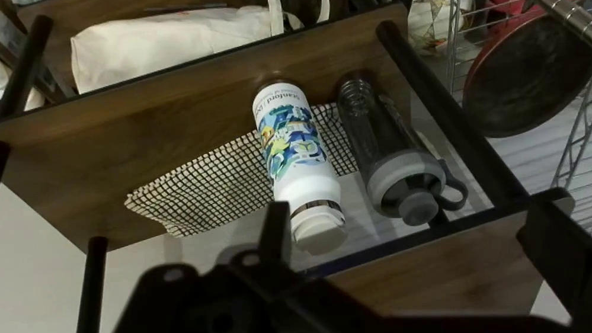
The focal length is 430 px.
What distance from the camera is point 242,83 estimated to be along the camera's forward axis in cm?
60.7

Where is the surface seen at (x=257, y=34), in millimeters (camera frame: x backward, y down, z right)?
(-783, -234, -67)

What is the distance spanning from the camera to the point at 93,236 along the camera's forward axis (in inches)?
29.39

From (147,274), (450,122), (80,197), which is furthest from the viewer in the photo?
(80,197)

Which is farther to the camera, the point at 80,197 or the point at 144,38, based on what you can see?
the point at 144,38

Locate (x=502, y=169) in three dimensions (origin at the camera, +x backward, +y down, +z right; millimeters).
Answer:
(-382, 2, 187)

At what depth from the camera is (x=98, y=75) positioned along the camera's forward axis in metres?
0.802

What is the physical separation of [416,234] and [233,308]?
0.799 feet

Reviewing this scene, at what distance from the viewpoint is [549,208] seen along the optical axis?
0.143 m

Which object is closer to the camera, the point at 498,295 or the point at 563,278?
the point at 563,278

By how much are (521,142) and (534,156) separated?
0.040 m

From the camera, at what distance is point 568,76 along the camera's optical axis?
2.561 feet

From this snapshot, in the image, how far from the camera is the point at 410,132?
0.532 meters

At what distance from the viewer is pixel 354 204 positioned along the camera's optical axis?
2.584 feet

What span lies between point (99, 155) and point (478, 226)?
52.5cm

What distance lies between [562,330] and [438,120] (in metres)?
0.394

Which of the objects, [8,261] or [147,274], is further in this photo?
[8,261]

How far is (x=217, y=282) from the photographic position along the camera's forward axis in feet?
0.375

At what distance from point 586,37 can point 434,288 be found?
0.290 meters

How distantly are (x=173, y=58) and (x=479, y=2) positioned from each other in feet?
2.299

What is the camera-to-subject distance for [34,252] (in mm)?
898

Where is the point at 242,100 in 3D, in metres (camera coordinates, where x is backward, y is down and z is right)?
(-0.626, -0.093, -0.075)

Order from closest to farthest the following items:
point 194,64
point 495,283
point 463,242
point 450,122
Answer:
point 463,242, point 495,283, point 450,122, point 194,64
